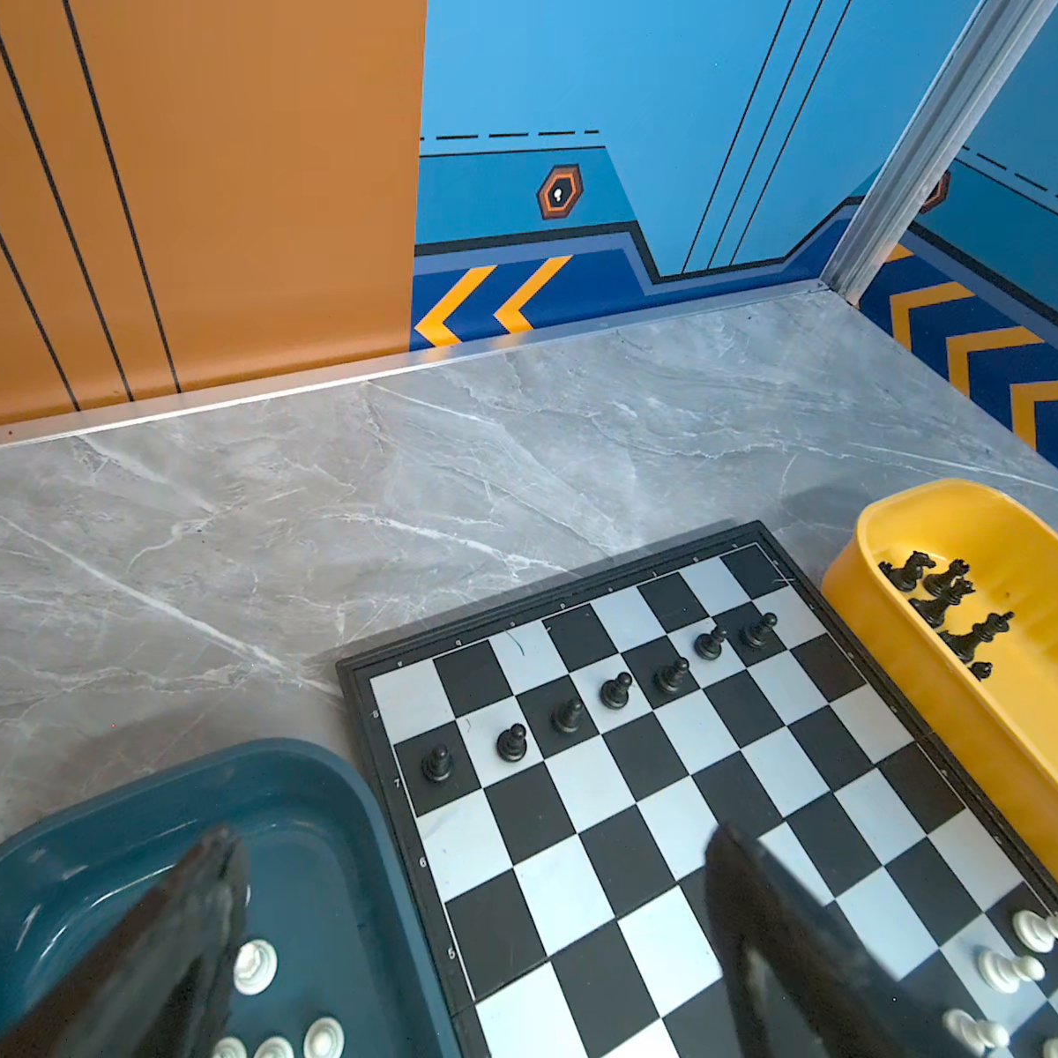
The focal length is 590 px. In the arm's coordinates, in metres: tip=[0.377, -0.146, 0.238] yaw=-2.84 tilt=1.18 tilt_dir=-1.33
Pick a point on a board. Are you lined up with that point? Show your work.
Board: at (554, 846)
Going straight down, the gripper lands at: (409, 981)
Error right in the picture ≈ 0.069 m
Error up in the picture ≈ 0.053 m
Picture right, in the arm's axes = (cos(yaw), sin(yaw)) = (cos(-2.84), sin(-2.84)) = (-0.955, -0.297)
Picture up, in the arm's axes = (-sin(yaw), cos(yaw)) = (0.297, -0.955)
Move = error right * picture right + error up * picture up = 0.069 * (-0.955, -0.297) + 0.053 * (0.297, -0.955) = (-0.050, -0.071) m
Goal = tip + move = (0.377, -0.146) + (-0.050, -0.071) = (0.327, -0.217) m
Length of the move = sqrt((-0.050)^2 + (-0.071)^2) = 0.087 m
Lined up (within 0.02 m)? 0.087 >= 0.02, so no
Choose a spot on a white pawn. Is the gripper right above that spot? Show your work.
White pawn: at (1041, 931)
Going straight down, the gripper lands at: (409, 981)
Error right in the picture ≈ 0.305 m
Error up in the picture ≈ 0.020 m
Picture right, in the arm's axes = (cos(yaw), sin(yaw)) = (cos(-2.84), sin(-2.84)) = (-0.955, -0.297)
Picture up, in the arm's axes = (-sin(yaw), cos(yaw)) = (0.297, -0.955)
Move = error right * picture right + error up * picture up = 0.305 * (-0.955, -0.297) + 0.020 * (0.297, -0.955) = (-0.285, -0.110) m
Goal = tip + move = (0.377, -0.146) + (-0.285, -0.110) = (0.092, -0.256) m
Length of the move = sqrt((-0.285)^2 + (-0.110)^2) = 0.305 m
Lined up (within 0.02 m)? 0.305 >= 0.02, so no
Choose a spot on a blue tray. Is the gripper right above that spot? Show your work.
Blue tray: at (42, 897)
Going straight down, the gripper lands at: (409, 981)
Error right in the picture ≈ -0.148 m
Error up in the picture ≈ 0.028 m
Picture right, in the arm's axes = (cos(yaw), sin(yaw)) = (cos(-2.84), sin(-2.84)) = (-0.955, -0.297)
Picture up, in the arm's axes = (-sin(yaw), cos(yaw)) = (0.297, -0.955)
Move = error right * picture right + error up * picture up = -0.148 * (-0.955, -0.297) + 0.028 * (0.297, -0.955) = (0.150, 0.017) m
Goal = tip + move = (0.377, -0.146) + (0.150, 0.017) = (0.527, -0.129) m
Length of the move = sqrt(0.150^2 + 0.017^2) = 0.151 m
Lined up (within 0.02 m)? 0.151 >= 0.02, so no
